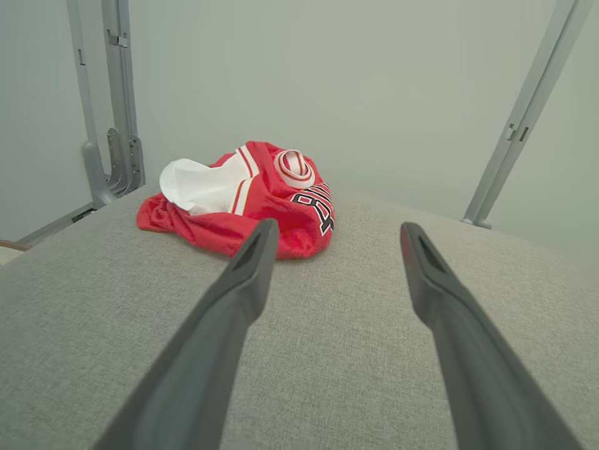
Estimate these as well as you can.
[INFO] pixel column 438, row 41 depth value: 58.7 centimetres
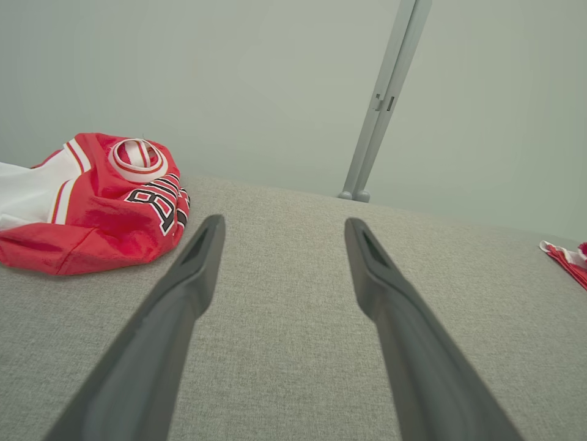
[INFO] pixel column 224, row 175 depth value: 74.6 centimetres
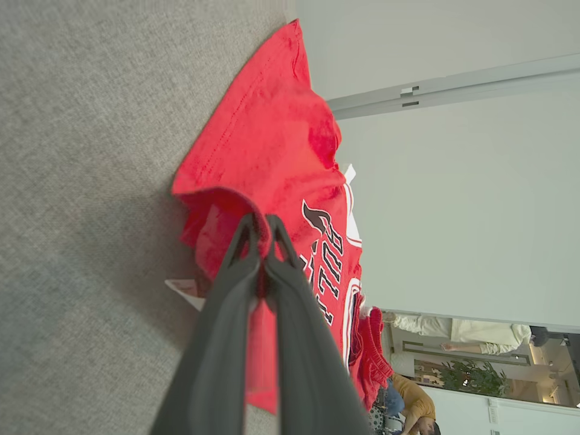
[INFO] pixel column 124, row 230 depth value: 11.3 centimetres
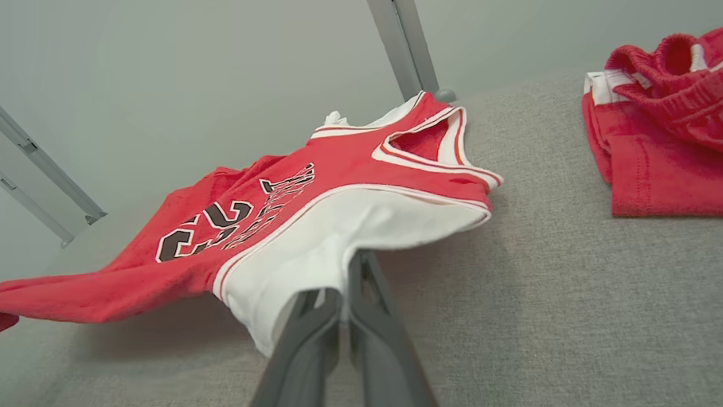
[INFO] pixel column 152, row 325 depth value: 31.3 centimetres
